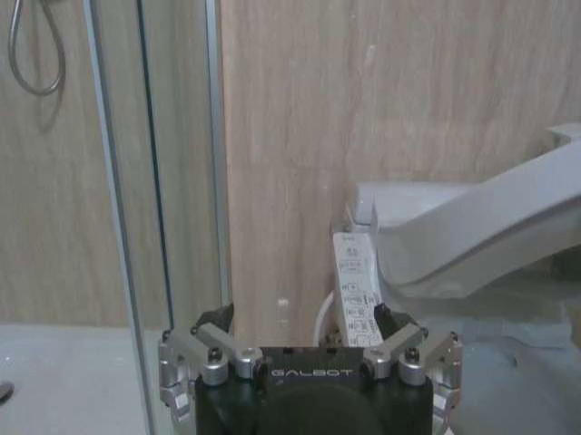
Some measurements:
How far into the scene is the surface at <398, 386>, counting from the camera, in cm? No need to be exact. about 11 centimeters
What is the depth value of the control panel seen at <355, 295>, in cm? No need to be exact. about 52 centimeters
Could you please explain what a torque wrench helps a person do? It helps them tighten a bolt or nut to a chosen amount of torque.
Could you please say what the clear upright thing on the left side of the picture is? A glass shower screen
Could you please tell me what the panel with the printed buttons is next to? The white toilet seat
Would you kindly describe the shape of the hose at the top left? It hangs in a curved, U-shaped loop.
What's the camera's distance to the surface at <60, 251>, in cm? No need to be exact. about 91 centimeters
